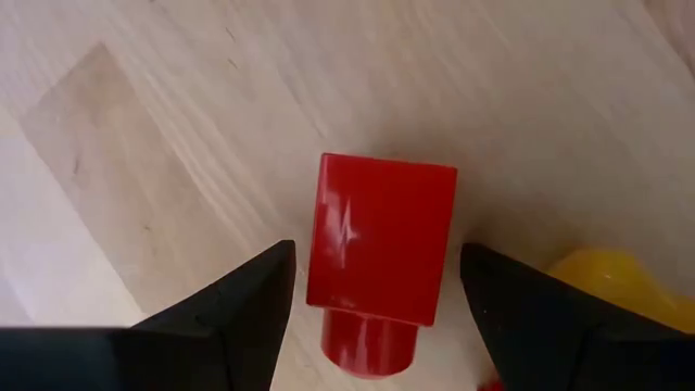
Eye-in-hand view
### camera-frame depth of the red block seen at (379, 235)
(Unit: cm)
Around 7.6 cm.

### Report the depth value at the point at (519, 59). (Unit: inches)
Around 3.9 in.

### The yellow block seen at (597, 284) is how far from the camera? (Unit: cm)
Around 8.4 cm.

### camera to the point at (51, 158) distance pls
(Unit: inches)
Around 5.1 in.

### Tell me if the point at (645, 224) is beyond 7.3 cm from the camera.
Yes.

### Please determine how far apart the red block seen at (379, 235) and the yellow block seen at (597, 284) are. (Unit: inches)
Around 2.2 in.

